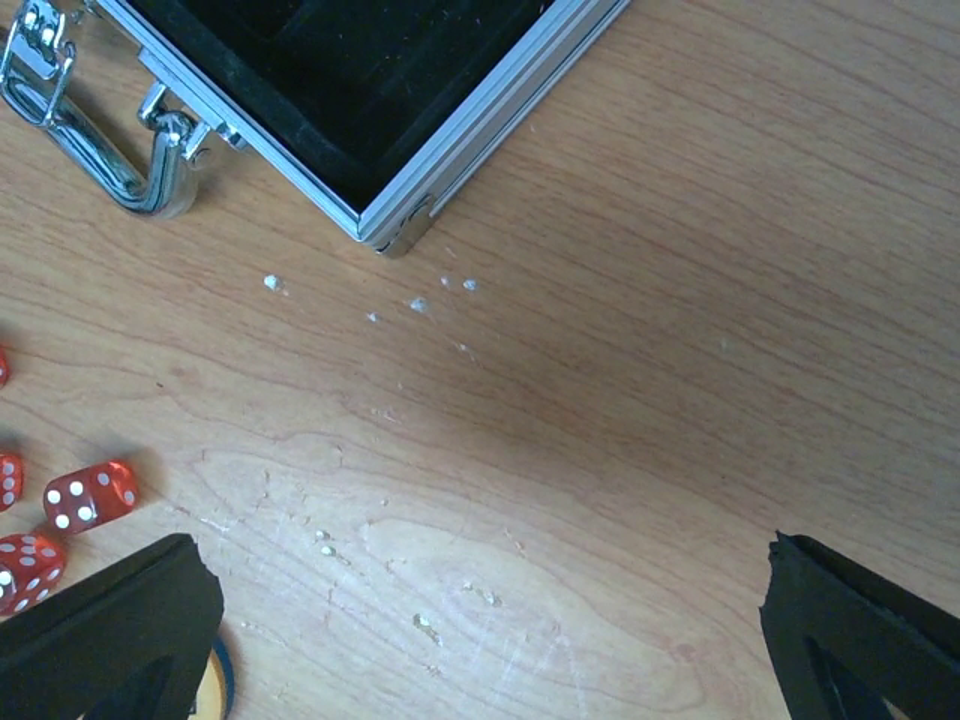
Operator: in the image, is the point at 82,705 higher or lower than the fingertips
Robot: In the image, the point at 82,705 appears lower than the fingertips.
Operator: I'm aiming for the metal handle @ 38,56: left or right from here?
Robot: The answer is left.
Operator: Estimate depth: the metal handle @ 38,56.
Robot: About 6 inches.
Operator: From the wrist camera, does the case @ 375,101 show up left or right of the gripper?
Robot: It's left for the case @ 375,101.
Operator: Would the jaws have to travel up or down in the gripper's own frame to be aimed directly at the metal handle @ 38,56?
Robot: The gripper should go up.
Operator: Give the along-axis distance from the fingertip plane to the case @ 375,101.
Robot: 4 inches ahead.
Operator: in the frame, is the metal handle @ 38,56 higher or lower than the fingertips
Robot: The metal handle @ 38,56 is higher in the frame.
